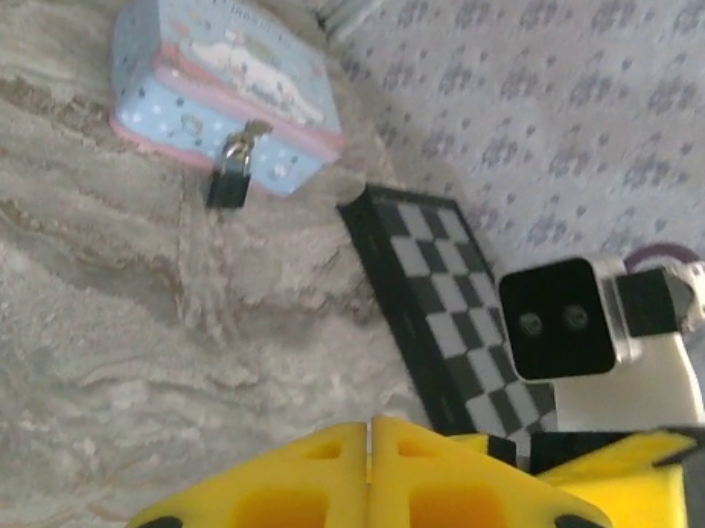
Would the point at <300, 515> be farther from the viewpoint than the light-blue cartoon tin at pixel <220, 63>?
No.
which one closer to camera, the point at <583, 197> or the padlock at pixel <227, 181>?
The padlock at pixel <227, 181>.
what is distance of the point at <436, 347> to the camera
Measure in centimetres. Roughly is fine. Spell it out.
Fifty-two centimetres.
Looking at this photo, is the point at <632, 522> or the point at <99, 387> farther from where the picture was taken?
The point at <99, 387>.
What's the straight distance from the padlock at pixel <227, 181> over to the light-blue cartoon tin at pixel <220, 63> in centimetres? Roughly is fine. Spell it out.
Nine centimetres.
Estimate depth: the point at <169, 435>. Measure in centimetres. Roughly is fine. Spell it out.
Thirty-four centimetres.
